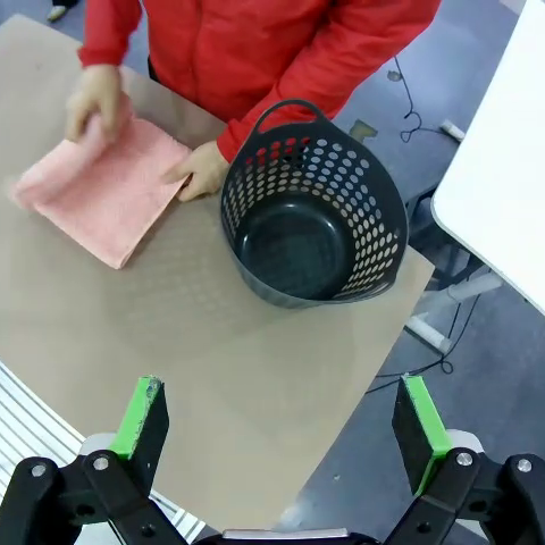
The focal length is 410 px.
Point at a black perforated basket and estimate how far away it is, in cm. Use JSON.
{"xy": [313, 212], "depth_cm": 70.6}
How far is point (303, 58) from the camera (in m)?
0.541
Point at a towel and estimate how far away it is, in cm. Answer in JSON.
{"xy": [99, 187], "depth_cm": 66.9}
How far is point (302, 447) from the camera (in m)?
0.630
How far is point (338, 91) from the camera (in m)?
0.557
